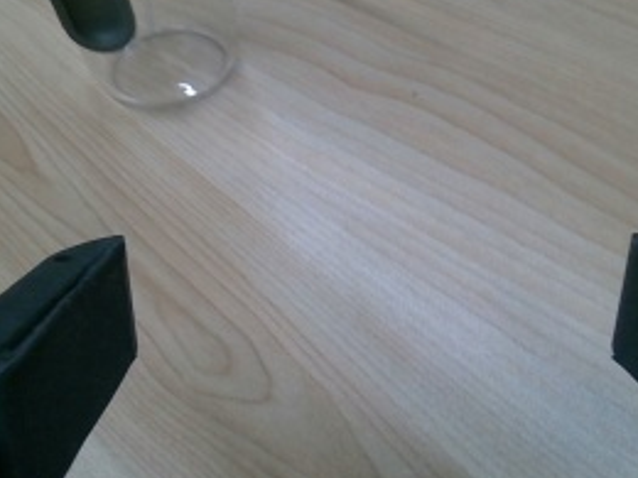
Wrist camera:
- distance camera to pixel (x=229, y=346): 15.0 cm
- pixel (x=332, y=167) depth from viewpoint: 18.4 cm
- closer one (pixel (x=18, y=60), pixel (x=263, y=145)): pixel (x=263, y=145)
- pixel (x=460, y=101) camera range: 20.1 cm
